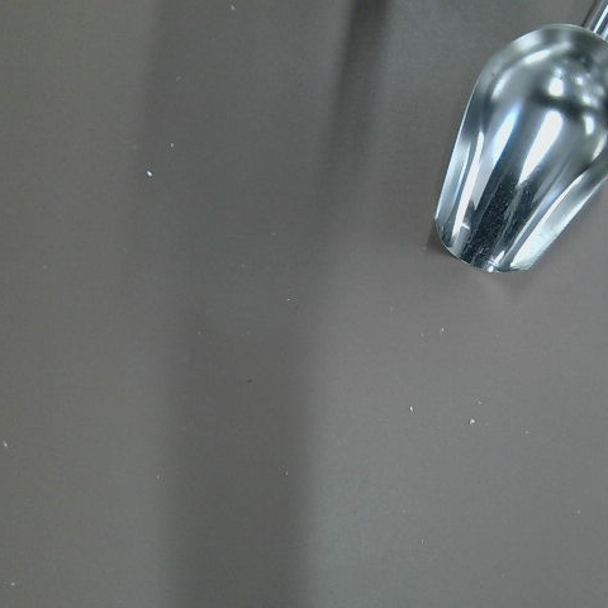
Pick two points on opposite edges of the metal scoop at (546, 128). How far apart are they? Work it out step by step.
Actual span ≈ 14.8 cm
Endpoints: (496, 272), (583, 26)
Apparent span = √((583 − 496)² + (272 − 26)²) = 261 px
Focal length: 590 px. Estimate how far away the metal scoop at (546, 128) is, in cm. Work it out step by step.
Distance = focal length × actual span / apparent span = 590 × 14.8 / 261 = 33.5 cm
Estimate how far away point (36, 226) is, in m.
0.373
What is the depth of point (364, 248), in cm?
37.9
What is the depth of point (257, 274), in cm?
37.7
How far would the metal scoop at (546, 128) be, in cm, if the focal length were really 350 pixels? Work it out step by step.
Distance = focal length × actual span / apparent span = 350 × 14.8 / 261 = 19.8 cm
